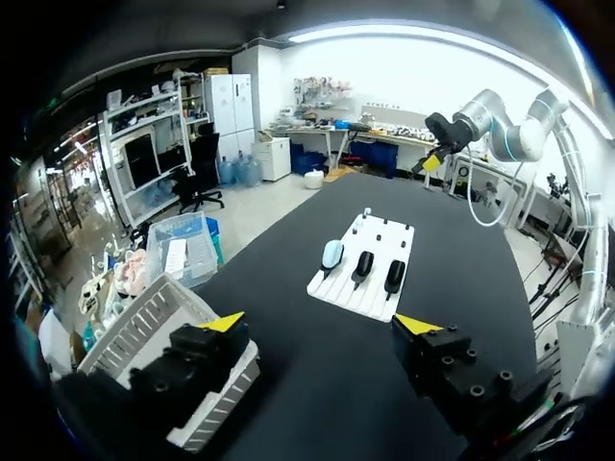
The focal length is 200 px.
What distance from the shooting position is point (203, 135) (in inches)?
79.43

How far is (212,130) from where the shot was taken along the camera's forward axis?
6.684 ft

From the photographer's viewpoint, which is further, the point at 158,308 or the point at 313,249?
the point at 313,249

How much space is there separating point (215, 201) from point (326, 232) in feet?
7.283

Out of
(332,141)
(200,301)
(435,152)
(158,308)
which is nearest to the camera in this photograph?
(200,301)

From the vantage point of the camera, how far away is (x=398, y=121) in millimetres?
2473

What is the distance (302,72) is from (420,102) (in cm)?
213.0

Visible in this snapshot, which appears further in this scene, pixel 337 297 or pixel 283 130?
pixel 283 130

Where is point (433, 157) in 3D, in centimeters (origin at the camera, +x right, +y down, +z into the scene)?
(23.6, -17.7, 35.4)

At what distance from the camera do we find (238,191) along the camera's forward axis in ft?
8.806

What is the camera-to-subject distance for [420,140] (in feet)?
7.189

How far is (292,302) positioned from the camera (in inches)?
13.31

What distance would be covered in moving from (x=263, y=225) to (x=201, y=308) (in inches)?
70.40

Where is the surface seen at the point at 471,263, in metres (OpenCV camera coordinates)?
(0.365, 0.053, 0.395)

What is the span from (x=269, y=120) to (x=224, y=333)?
12.821ft

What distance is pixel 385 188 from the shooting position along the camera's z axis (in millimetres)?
732

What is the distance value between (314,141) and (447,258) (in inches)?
130.71

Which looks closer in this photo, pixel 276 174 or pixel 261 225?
pixel 261 225

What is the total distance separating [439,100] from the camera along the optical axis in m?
2.004

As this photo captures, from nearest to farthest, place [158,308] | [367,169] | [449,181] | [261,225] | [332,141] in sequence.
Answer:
[158,308] < [261,225] < [449,181] < [367,169] < [332,141]

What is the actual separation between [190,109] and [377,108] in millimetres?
2862

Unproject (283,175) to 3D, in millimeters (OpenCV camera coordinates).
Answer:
(-585, -1035, 2993)

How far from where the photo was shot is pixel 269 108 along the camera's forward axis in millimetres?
3023
